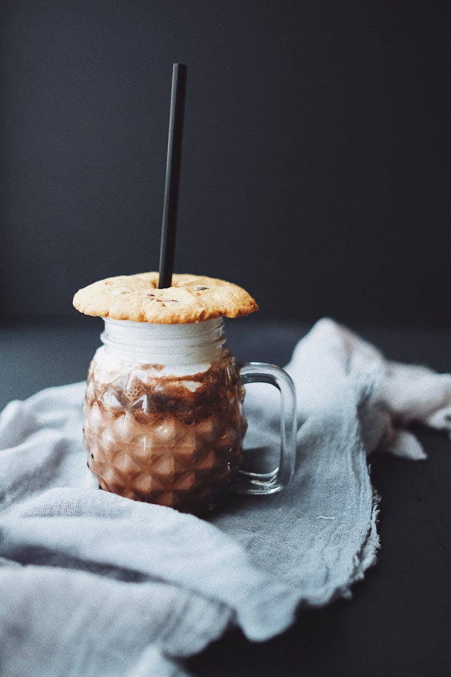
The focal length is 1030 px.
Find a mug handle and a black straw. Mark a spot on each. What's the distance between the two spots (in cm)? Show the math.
Mug handle: at (286, 431), depth ≈ 61.2 cm
Black straw: at (172, 175), depth ≈ 57.4 cm
Gap in the image plane ≈ 16.0 cm
Depth gap = 61.2 − 57.4 = 3.8 cm
Total distance = √(gap in the image plane² + depth gap²) = √(16.0² + 3.8²) = 16.4 cm
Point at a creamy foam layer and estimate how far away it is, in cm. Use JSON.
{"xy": [163, 345], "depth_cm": 56.6}
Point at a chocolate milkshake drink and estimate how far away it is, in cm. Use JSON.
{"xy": [173, 393], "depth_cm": 56.4}
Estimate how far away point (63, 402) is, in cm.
73.4
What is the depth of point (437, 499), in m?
0.642
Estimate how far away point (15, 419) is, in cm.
67.9
